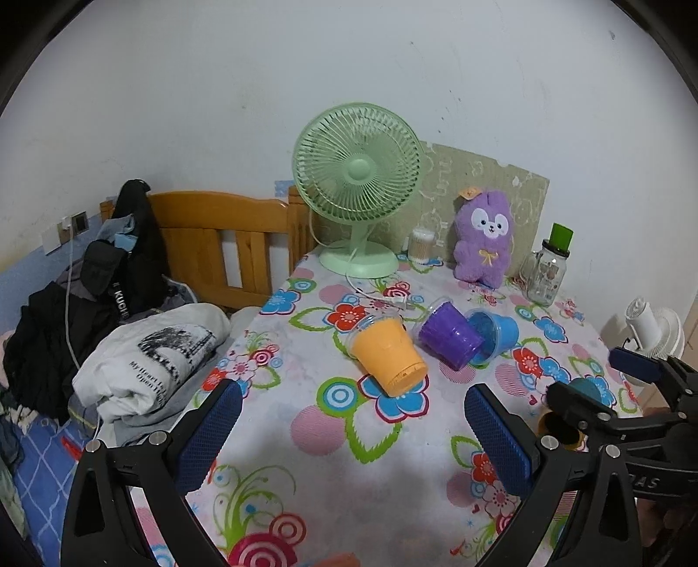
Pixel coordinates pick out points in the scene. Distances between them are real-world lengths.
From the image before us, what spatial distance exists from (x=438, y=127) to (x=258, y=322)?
55.4cm

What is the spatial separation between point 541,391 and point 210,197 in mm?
844

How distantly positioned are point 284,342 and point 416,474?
0.775 ft

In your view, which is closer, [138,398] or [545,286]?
[138,398]

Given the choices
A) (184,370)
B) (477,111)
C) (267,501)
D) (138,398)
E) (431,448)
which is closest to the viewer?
(267,501)

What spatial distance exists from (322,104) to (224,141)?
0.288 m

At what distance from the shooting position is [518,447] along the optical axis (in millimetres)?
63

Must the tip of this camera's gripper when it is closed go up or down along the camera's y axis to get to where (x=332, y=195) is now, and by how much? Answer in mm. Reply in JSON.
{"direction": "up", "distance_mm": 214}

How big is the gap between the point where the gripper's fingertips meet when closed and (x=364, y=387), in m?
0.181

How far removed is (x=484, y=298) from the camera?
507 millimetres

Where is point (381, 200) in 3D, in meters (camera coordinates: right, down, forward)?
(0.049, -0.171, 0.416)

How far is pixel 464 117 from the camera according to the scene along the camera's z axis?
45.8cm

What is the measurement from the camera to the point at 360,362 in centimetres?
30.4

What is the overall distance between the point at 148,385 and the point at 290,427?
0.270 m

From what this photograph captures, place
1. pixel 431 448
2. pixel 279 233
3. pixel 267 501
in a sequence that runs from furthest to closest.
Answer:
pixel 279 233 > pixel 431 448 > pixel 267 501

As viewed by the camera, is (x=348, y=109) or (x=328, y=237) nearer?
(x=348, y=109)

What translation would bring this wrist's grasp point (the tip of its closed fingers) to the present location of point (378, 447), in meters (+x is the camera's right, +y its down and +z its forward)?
(0.027, 0.105, 0.105)

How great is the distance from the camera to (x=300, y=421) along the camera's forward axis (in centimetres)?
25.3

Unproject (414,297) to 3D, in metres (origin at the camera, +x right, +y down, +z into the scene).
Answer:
(0.117, -0.012, 0.483)

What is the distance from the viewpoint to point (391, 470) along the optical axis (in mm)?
214

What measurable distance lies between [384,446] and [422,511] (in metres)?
0.079

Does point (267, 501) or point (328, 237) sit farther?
point (328, 237)

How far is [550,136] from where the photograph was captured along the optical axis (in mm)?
418

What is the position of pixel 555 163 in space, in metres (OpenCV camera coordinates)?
(0.508, -0.351, 0.450)

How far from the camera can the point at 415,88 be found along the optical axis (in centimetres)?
44.4

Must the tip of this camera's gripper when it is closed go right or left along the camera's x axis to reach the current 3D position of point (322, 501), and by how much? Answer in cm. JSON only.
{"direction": "left", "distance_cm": 2.4}

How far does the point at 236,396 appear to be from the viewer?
0.103m
